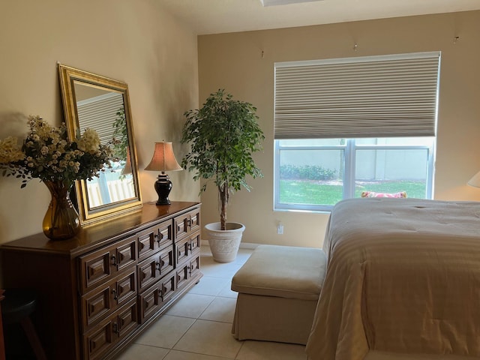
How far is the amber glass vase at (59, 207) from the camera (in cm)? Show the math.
Edge pixels: (61, 183), (58, 240)
Physical size ≈ 31.6 cm
Size in pixels = √((61 - 58)² + (240 - 183)²) = 57 px
Focal length ≈ 350 px
Distance = focal length × physical size / size in pixels = 350 × 31.6 / 57 = 194.0 cm
